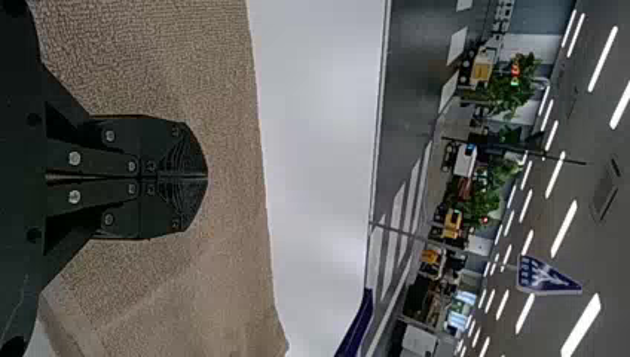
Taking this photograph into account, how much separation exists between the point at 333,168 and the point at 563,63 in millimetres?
11707

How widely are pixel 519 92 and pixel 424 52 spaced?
16.738 ft

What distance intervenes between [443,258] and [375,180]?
5.522 meters

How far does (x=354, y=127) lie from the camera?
517 millimetres

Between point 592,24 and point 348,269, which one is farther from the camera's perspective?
point 592,24

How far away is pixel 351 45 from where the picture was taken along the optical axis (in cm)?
43.9

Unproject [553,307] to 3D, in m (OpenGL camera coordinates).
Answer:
(3.817, -2.084, -5.101)

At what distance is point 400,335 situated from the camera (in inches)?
310.95

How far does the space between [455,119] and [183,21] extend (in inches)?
316.64

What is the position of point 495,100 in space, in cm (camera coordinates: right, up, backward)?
(437.7, 186.1, -775.7)

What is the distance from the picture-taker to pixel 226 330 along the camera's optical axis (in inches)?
12.90

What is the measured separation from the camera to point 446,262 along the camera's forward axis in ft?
28.830

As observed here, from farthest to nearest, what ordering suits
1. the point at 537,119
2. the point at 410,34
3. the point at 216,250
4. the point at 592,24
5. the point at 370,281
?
1. the point at 537,119
2. the point at 592,24
3. the point at 370,281
4. the point at 410,34
5. the point at 216,250

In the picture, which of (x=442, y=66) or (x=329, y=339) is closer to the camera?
(x=329, y=339)

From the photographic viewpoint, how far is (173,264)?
24.6 cm

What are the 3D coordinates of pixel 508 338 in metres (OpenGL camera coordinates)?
(4.059, -3.381, -6.675)

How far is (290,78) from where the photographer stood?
1.091 ft

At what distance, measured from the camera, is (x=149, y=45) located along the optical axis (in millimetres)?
191

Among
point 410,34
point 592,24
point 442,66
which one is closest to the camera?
point 410,34

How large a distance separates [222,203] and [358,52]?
312mm

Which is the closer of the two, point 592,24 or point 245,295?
point 245,295

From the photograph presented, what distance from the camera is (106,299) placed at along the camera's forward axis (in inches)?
8.03

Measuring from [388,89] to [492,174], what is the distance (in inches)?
329.56
